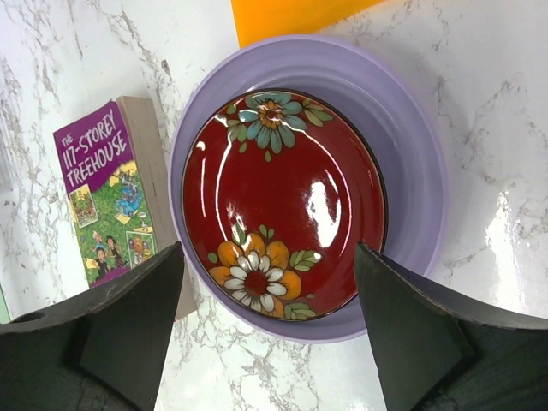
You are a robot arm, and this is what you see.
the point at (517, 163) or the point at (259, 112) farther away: point at (259, 112)
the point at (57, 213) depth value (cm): 40.5
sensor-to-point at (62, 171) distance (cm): 34.3
